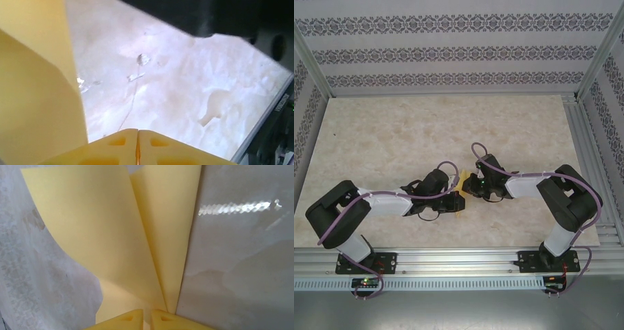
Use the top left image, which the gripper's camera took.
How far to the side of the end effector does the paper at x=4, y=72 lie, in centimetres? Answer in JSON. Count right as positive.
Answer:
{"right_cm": -4.7}
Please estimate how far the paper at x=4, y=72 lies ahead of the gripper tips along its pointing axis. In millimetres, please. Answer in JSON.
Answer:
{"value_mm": 8}
